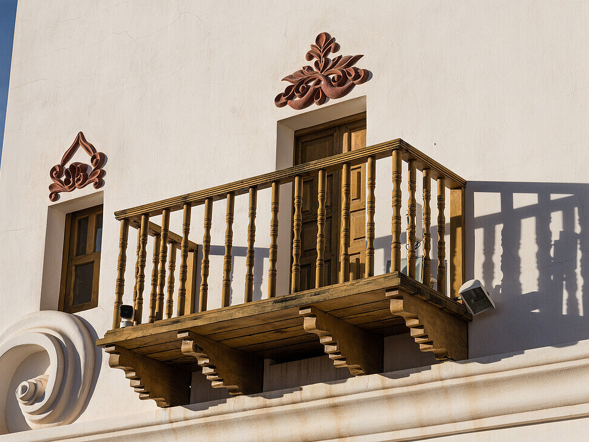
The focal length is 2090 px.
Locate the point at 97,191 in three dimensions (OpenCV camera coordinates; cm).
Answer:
(-164, -25, 1743)

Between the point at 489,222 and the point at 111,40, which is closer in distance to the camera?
the point at 489,222

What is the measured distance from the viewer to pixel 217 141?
16.2 meters

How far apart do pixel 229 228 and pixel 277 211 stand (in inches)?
24.1

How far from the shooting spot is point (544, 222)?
41.7 feet

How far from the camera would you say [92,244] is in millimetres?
17648

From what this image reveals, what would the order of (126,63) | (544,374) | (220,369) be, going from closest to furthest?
(544,374) < (220,369) < (126,63)

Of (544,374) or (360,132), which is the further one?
(360,132)

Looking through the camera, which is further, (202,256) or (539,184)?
(202,256)

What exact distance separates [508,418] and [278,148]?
412 cm

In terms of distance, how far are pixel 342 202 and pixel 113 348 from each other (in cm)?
257

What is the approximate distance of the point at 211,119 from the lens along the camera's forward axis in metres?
16.4

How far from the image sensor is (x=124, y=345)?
46.9 ft

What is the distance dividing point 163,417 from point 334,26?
3144 mm

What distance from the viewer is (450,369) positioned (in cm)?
1242

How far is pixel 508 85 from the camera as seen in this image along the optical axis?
1348 cm

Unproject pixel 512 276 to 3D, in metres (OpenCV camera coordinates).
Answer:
(1.33, 0.34, 12.73)

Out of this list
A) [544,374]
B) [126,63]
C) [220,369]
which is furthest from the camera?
[126,63]

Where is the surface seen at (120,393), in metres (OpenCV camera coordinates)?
(-1.32, 1.30, 15.82)

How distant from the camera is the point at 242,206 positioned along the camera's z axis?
1561 cm

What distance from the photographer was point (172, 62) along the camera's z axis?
1732cm

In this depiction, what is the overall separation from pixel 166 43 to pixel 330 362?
460 centimetres

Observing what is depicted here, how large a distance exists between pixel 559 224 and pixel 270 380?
276 centimetres
